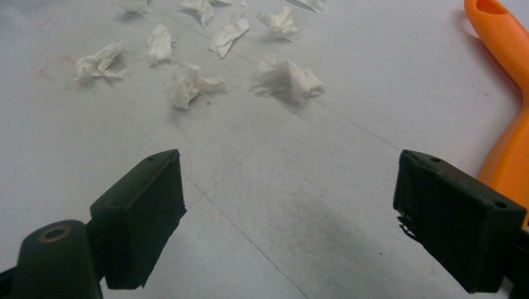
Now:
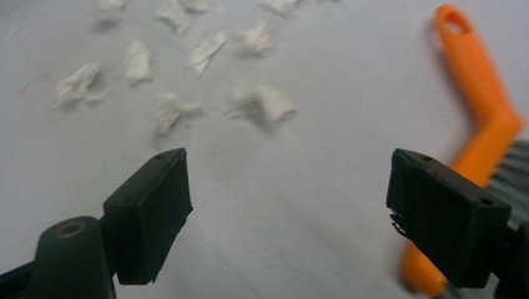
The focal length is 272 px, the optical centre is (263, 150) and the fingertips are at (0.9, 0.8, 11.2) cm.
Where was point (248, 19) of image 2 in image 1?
[273, 9]
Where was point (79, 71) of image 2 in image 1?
[100, 51]
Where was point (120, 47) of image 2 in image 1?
[143, 34]
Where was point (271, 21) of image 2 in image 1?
[296, 10]
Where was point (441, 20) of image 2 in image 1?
[471, 5]
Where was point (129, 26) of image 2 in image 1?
[153, 17]
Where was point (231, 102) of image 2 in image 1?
[255, 79]
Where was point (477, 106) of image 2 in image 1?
[521, 81]
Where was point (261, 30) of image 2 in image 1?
[286, 14]
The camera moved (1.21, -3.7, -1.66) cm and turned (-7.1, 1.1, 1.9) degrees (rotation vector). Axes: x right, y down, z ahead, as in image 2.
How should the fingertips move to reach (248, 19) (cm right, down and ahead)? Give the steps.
Match in image 1: (273, 9)
Lens distortion: small
Without the rotation = (273, 9) rotated by (7.1, -1.1, -1.9) degrees = (263, -37)
Parallax in y = -37 - 19 = -56 px
Pixels from centre = -37 - 150 = -187 px
Depth = (focal length · move down - pixels from centre · move ahead) / parallax = (272 · (-3.7) - (-187) · (-1.66)) / (-56) = (-1006.4 - 310.42) / (-56) = -1316.82 / (-56) = 23.5 cm
Right of the camera = (x - centre x) · depth / focal length = (248 - 263) · 23.5 / 272 = -1.3 cm
Down from the camera = (y - centre y) · depth / focal length = (19 - 150) · 23.5 / 272 = -11.3 cm
From the fingertips = (right, down, depth) - fingertips = (-1.3, -11.3, 23.5) - (0.9, 0.8, 11.2) = (-2.2, -12.1, 12.3) cm
Between the fingers? no
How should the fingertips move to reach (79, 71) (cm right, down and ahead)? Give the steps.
Match in image 1: (100, 51)
Lens distortion: small
Without the rotation = (100, 51) rotated by (7.1, -1.1, -1.9) degrees = (80, 15)
Parallax in y = 15 - 71 = -56 px
Pixels from centre = 15 - 150 = -135 px
Depth = (focal length · move down - pixels from centre · move ahead) / parallax = (272 · (-3.7) - (-135) · (-1.66)) / (-56) = (-1006.4 - 224.1) / (-56) = -1230.5 / (-56) = 22.0 cm
Right of the camera ≈ -15.1 cm
Down from the camera ≈ -6.4 cm
From the fingertips = (right, down, depth) - fingertips = (-15.1, -6.4, 22.0) - (0.9, 0.8, 11.2) = (-16.0, -7.2, 10.8) cm
Between the fingers? no
